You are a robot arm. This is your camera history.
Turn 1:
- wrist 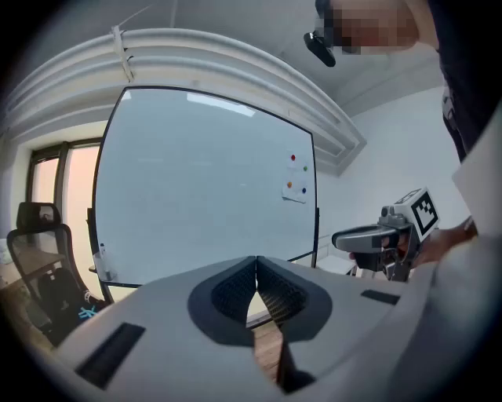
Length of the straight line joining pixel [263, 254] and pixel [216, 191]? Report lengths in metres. Approx. 0.386 meters
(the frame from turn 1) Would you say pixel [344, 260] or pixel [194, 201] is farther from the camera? Pixel [344, 260]
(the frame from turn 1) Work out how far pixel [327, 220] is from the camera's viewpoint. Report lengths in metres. Approx. 1.425 meters
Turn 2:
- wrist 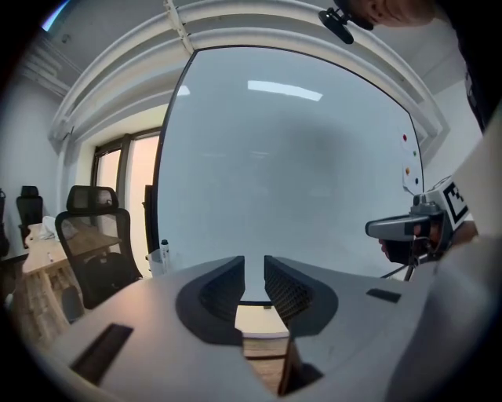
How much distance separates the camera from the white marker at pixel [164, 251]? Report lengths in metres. Approx. 0.205 meters
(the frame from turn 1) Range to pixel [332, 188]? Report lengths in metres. Approx. 1.489 meters
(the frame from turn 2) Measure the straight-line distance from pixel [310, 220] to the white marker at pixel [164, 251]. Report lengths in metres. Approx. 0.338 meters
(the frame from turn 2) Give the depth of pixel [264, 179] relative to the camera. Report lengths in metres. Approx. 0.265 meters
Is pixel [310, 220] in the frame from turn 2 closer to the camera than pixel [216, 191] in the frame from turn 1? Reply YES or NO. YES
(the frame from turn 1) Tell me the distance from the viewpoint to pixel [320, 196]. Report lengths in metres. Approx. 1.377 meters
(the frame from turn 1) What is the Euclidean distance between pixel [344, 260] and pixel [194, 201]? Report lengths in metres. Approx. 1.756 meters
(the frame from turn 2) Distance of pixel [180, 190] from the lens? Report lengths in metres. Approx. 0.263 meters
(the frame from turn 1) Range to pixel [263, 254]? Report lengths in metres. Approx. 0.565 meters
